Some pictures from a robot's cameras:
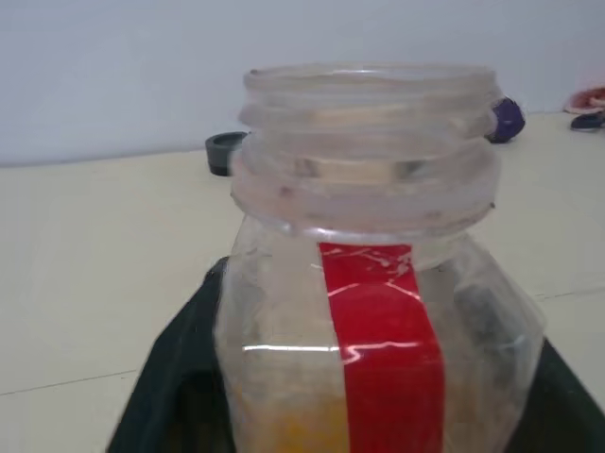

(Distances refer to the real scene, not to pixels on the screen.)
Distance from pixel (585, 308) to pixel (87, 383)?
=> ~29.4 centimetres
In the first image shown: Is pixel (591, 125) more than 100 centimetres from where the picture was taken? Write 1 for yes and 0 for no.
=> 0
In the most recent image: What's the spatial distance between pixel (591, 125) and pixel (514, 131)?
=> Looks like 16.8 centimetres.
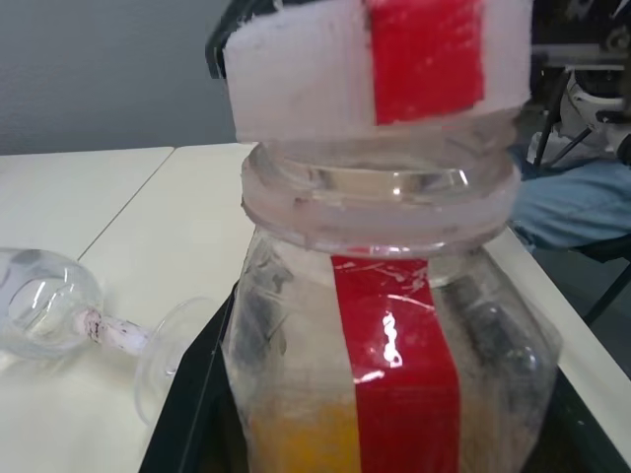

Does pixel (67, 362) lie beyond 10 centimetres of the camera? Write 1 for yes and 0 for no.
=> 1
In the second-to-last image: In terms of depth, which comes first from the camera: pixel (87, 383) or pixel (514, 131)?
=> Pixel (87, 383) sits closer.
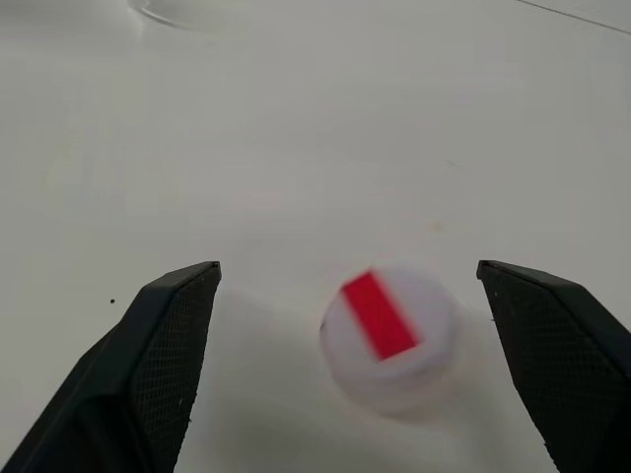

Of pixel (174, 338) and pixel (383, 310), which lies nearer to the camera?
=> Pretty sure it's pixel (174, 338).
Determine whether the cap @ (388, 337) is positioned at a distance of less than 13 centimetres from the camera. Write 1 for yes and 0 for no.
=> 1
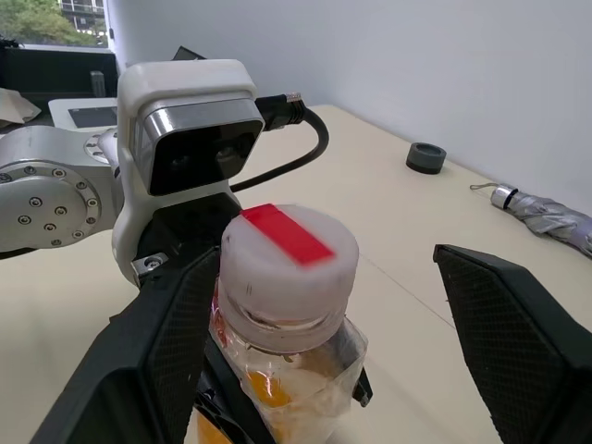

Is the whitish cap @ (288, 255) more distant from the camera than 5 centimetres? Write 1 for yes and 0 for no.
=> 1
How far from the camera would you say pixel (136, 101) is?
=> 11.8 centimetres, roughly.
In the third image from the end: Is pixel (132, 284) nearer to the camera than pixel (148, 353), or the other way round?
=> Should be pixel (148, 353).
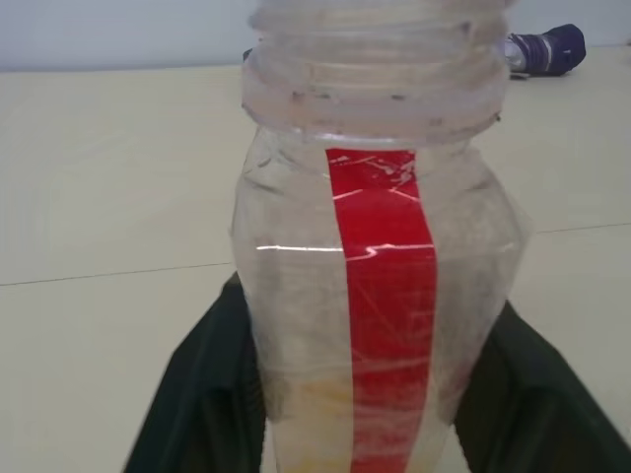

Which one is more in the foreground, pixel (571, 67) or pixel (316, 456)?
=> Pixel (316, 456) is in front.
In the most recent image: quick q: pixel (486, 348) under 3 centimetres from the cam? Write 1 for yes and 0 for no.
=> 0
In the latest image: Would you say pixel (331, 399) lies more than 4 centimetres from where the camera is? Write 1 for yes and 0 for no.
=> 1
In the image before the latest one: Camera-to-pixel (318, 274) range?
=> Its depth is about 9.8 centimetres.
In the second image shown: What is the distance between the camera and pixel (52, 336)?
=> That's 25.0 centimetres.
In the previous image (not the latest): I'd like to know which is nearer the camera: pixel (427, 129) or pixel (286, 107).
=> Pixel (286, 107) is in front.
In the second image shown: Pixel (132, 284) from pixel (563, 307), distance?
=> approx 32.9 centimetres
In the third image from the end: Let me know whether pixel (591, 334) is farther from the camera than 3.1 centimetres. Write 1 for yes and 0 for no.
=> 1
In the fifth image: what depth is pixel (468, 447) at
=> About 6.7 centimetres.
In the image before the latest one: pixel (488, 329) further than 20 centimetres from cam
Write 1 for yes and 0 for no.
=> 0
